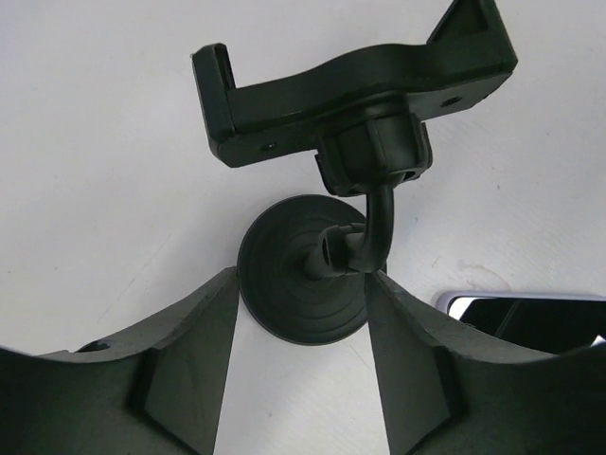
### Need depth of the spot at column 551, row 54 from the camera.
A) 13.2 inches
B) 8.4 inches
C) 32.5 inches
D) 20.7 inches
A)

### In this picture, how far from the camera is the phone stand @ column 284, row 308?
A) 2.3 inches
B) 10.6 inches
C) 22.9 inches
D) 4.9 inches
B)

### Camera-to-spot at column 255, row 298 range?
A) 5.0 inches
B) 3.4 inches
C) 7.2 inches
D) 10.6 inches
D)

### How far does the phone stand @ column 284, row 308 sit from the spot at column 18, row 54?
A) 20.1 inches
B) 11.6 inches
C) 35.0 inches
B)

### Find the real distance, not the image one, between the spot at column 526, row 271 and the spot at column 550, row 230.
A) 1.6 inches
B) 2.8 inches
A)

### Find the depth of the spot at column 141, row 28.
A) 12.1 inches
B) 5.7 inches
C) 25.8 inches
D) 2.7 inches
A)

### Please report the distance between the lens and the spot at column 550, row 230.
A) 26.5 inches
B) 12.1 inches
B)

